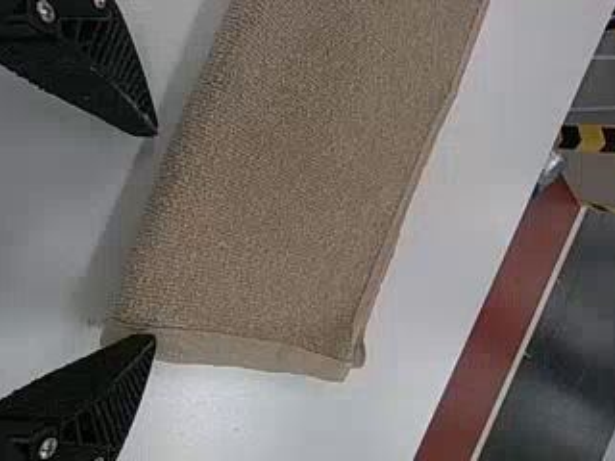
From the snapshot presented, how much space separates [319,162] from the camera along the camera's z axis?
22.7 centimetres

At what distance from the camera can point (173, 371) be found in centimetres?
21.6

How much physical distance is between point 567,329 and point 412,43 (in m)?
3.477

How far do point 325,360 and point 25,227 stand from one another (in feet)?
0.589

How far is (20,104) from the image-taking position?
0.156 m

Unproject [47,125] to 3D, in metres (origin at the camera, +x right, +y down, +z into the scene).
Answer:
(-0.100, -0.040, 0.162)

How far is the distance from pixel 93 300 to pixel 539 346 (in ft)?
10.389

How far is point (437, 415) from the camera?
208.9 cm

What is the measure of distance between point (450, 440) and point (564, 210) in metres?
1.501

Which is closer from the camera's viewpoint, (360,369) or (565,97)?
(360,369)

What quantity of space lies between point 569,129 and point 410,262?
83.23 inches

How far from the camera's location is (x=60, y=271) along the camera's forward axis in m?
0.175

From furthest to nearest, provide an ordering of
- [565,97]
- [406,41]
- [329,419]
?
1. [565,97]
2. [329,419]
3. [406,41]

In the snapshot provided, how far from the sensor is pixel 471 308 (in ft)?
1.267

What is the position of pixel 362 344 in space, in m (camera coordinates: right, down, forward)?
(0.038, 0.079, 0.286)

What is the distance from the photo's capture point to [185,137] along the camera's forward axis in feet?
0.610

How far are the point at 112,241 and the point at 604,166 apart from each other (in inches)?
96.50

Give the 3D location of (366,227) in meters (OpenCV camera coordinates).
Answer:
(0.037, -0.002, 0.261)

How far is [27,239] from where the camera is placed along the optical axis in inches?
6.54

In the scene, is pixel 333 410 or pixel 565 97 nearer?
pixel 333 410

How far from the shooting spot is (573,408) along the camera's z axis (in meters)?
3.693

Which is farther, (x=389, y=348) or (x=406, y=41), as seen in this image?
(x=389, y=348)

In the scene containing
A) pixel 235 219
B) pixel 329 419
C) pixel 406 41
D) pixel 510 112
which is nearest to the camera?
pixel 235 219
